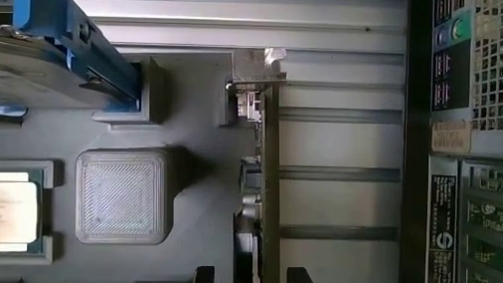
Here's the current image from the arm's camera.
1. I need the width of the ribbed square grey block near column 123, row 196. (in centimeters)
3.0 cm.
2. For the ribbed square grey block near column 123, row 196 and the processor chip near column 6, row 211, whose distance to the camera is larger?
The processor chip.
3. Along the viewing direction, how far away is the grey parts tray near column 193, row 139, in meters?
0.260 m.
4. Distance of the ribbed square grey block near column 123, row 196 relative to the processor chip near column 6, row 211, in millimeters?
163 mm.
